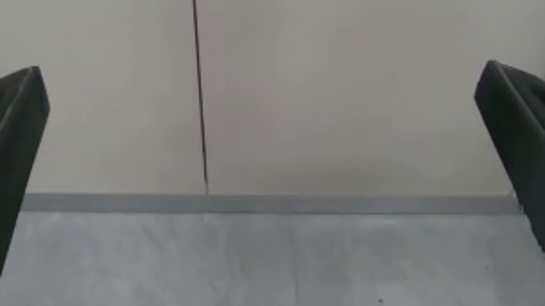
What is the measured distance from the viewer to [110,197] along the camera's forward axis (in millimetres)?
883

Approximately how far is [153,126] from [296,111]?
0.172 m

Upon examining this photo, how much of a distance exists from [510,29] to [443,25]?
0.227 feet

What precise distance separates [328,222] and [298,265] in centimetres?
9.1

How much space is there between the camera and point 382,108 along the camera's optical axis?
2.247ft

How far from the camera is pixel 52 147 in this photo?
71.4 centimetres

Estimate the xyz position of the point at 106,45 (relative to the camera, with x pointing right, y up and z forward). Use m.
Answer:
(-0.177, 0.114, 0.597)

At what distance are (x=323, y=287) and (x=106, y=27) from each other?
47.7cm

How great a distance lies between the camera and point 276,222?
909 millimetres

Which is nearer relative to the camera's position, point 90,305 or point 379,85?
point 379,85

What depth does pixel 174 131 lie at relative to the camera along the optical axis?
700 mm

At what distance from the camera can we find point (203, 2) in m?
0.563

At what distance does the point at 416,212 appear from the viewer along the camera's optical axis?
92.5 centimetres

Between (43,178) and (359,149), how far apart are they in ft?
1.364

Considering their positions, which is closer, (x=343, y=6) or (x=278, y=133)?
(x=343, y=6)

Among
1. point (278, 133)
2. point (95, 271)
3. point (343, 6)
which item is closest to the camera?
point (343, 6)

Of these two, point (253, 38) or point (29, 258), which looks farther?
point (29, 258)

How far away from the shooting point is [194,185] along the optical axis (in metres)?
0.779

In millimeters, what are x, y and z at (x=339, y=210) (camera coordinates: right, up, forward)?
(100, -86, 918)

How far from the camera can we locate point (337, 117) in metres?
0.692

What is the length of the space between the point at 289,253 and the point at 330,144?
0.224 m

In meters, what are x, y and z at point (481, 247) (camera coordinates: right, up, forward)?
(0.304, -0.138, 0.897)

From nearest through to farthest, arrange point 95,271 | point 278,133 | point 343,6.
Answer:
point 343,6, point 278,133, point 95,271
